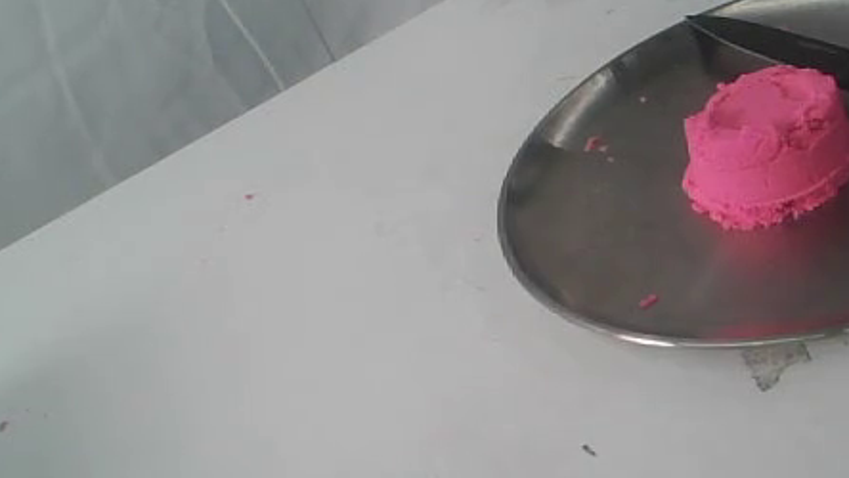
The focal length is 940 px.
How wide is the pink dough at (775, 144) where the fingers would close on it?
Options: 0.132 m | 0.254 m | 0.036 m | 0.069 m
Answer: 0.069 m
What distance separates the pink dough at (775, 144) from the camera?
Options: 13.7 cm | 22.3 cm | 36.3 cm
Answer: 36.3 cm
